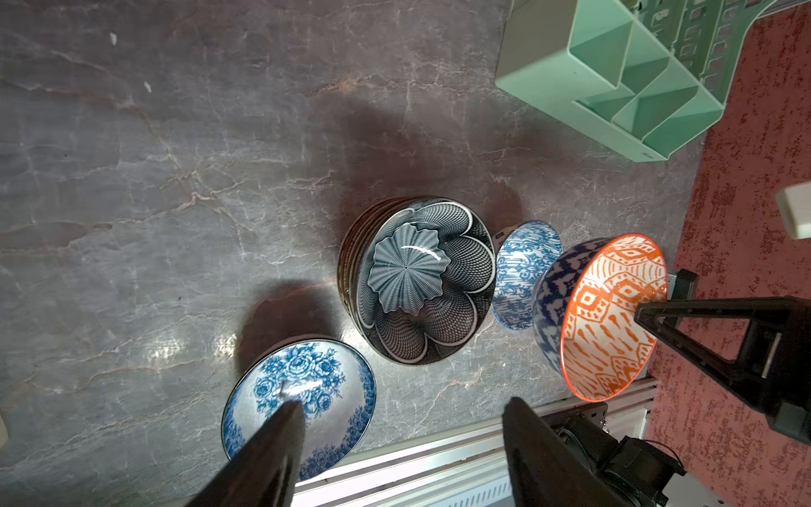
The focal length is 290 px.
Prompt: What's the along-axis gap between the gripper tips and the dark flower-patterned bowl at (422, 281)?
Response: It's 148 millimetres.

Prompt: I need to line up with the dark flower-patterned bowl at (422, 281). How far sideways?
Response: My estimate is 18 millimetres right.

